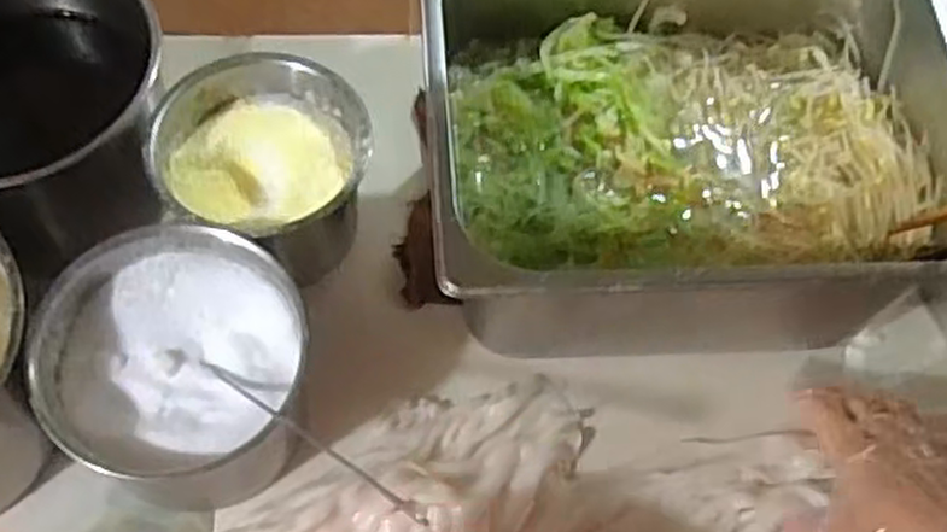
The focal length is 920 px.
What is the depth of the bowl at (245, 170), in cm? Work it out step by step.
Edges: (297, 57), (298, 286)
True size ~ 15.5 cm
Size in the image = sqrt((298 - 297)**2 + (286 - 57)**2) = 229 px
Depth = focal length * true size / size in the image = 920 * 15.5 / 229 = 62.3 cm
